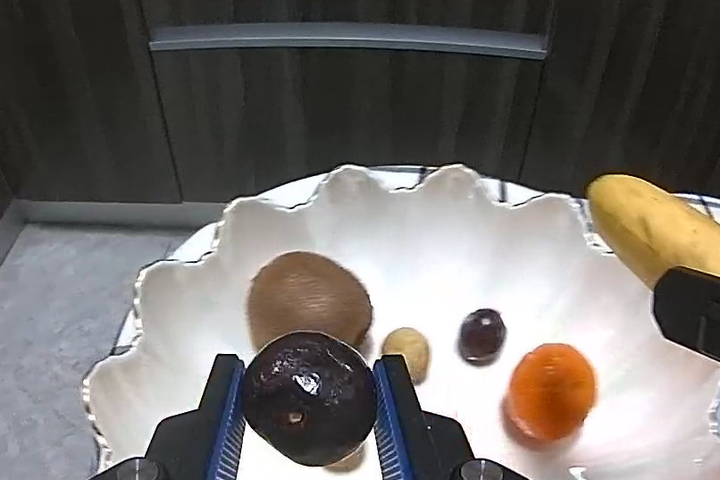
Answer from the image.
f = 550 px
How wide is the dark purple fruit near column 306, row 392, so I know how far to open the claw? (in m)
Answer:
approx. 0.029 m
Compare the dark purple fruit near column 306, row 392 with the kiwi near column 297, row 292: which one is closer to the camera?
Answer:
the dark purple fruit
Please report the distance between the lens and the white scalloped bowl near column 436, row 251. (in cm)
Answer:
approx. 31.4 cm
